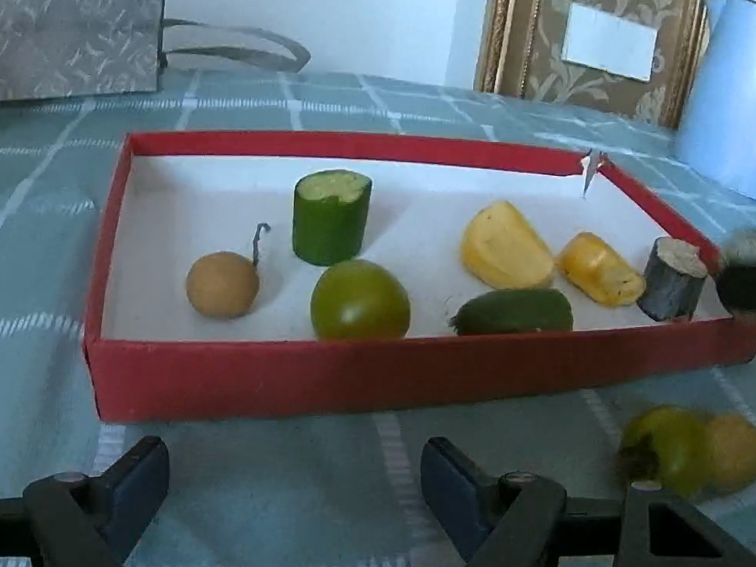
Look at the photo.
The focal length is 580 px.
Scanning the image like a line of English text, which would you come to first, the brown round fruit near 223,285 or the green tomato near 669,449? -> The brown round fruit
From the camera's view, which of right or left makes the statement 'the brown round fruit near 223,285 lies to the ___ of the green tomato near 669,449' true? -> Left
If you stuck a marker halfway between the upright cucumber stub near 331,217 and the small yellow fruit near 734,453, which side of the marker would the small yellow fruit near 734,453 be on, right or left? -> Right
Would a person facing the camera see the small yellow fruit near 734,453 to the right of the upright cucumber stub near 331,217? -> No
